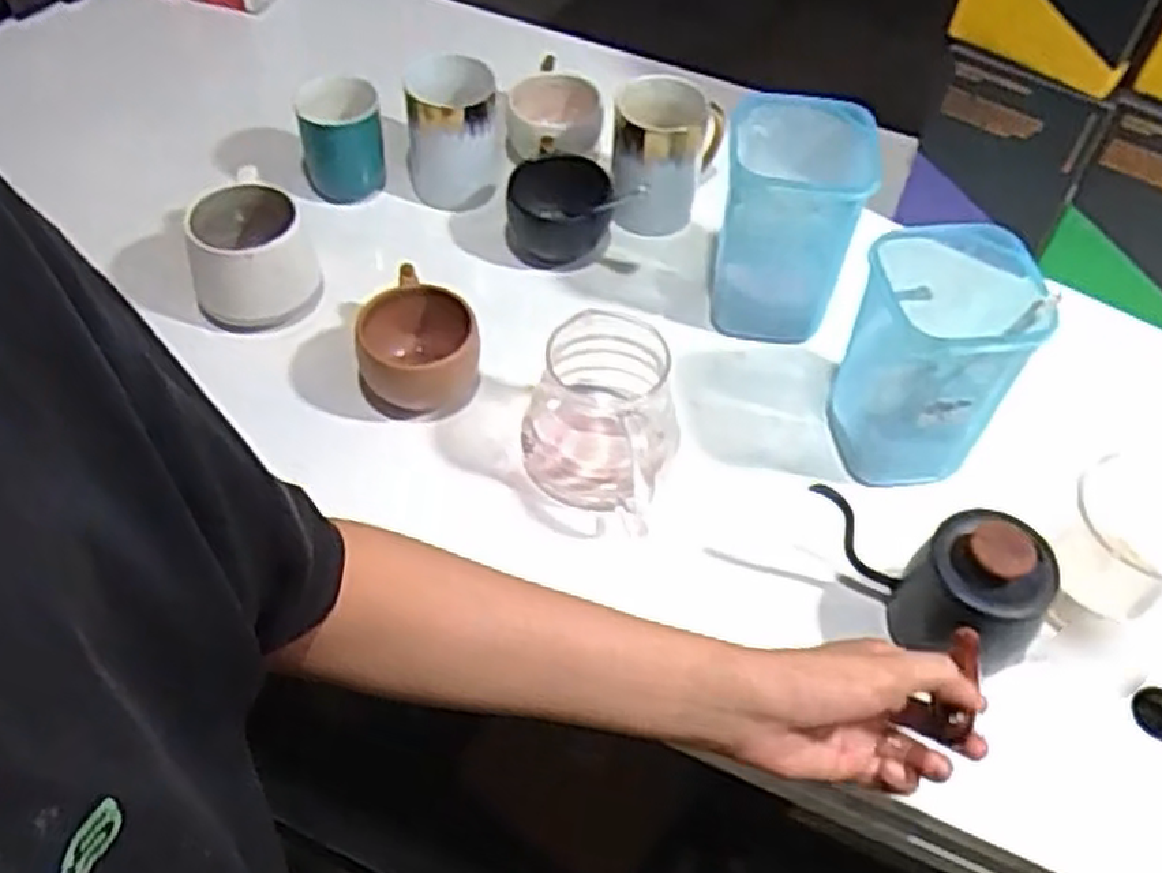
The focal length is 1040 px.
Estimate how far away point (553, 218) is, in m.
0.782
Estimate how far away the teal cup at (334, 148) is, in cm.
84.1
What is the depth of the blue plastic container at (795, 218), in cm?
75.4
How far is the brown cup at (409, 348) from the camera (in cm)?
72.5
